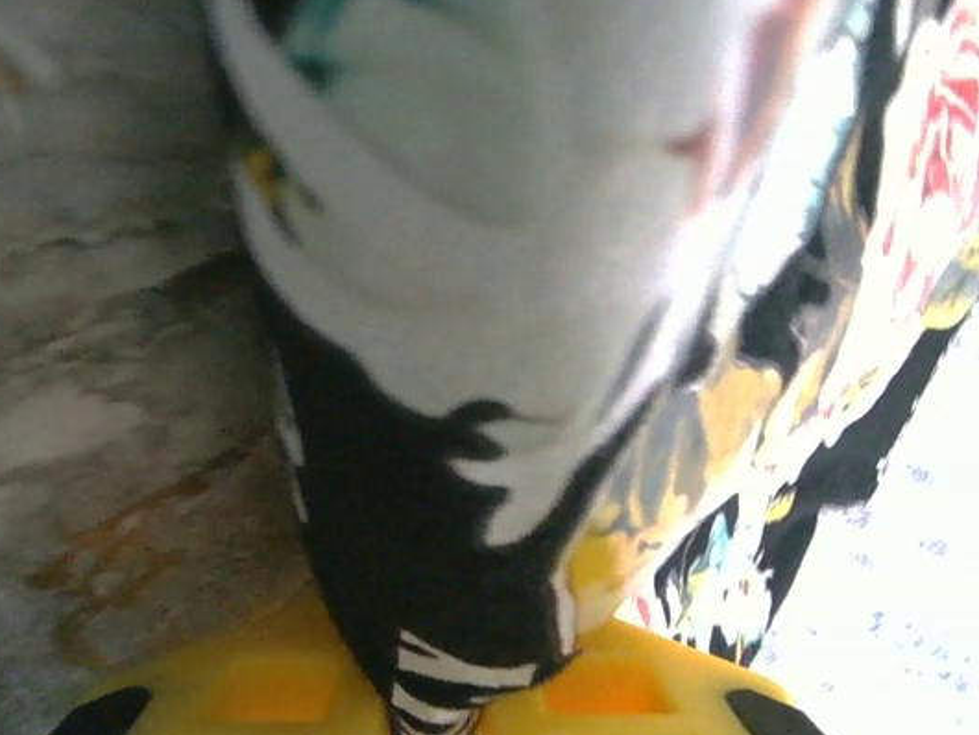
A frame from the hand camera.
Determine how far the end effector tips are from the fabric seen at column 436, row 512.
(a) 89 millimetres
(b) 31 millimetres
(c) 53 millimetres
c
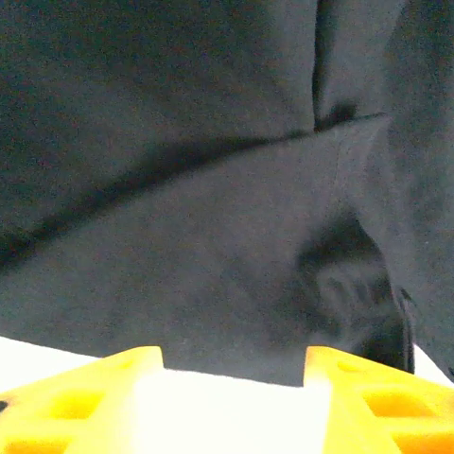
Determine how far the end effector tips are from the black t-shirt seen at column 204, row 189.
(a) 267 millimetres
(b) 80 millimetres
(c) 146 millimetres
b
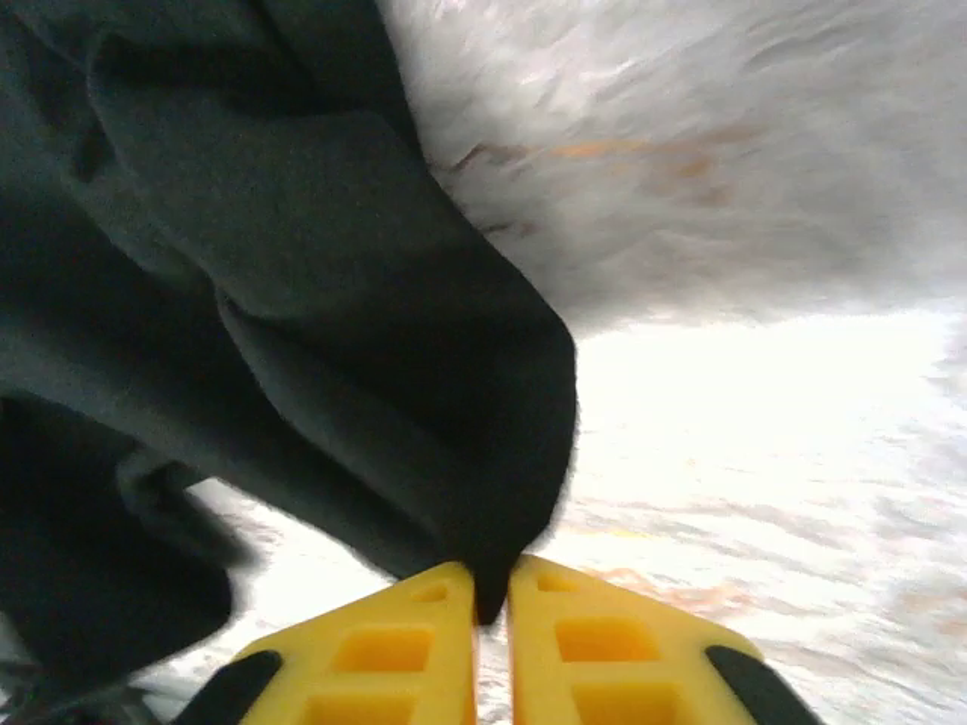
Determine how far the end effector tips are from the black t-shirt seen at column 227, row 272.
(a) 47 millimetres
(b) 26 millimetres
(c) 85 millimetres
c
